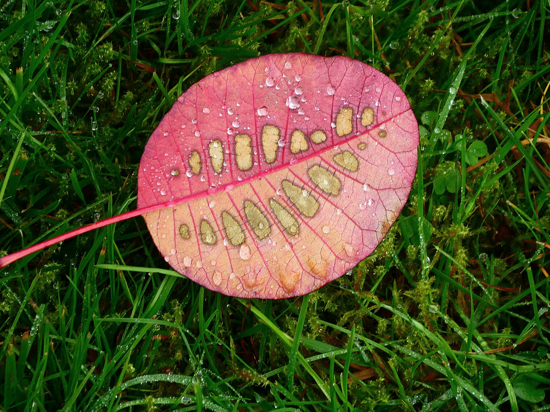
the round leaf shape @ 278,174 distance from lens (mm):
141
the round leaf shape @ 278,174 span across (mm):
52
